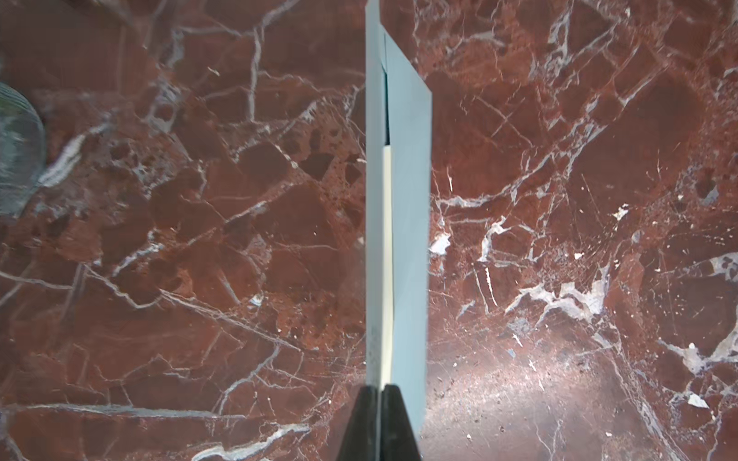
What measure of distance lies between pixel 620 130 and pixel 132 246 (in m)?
0.45

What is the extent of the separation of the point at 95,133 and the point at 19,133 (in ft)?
0.21

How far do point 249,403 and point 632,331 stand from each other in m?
0.34

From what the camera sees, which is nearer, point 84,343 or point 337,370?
point 337,370

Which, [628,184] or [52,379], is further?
[52,379]

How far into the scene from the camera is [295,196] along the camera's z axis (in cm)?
28.3

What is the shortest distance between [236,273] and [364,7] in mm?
258

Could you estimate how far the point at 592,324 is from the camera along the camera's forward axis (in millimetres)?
260

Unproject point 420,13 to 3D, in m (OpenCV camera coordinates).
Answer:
(0.047, -0.185, 0.276)

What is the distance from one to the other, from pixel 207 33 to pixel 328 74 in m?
0.12

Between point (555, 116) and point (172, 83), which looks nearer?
point (555, 116)

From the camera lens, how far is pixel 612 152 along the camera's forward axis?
0.26 m

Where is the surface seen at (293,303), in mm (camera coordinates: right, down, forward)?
(-68, 62, 281)

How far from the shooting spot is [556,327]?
0.26 meters

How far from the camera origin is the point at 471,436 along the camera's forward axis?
0.27 m

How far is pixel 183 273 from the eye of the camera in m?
0.29

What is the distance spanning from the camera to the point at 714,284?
25.2cm

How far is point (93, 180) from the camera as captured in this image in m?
0.30

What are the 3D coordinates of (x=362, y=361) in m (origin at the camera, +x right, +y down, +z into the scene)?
(-0.005, 0.110, 0.276)

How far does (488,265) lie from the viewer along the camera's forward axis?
268 mm

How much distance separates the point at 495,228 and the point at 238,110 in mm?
255
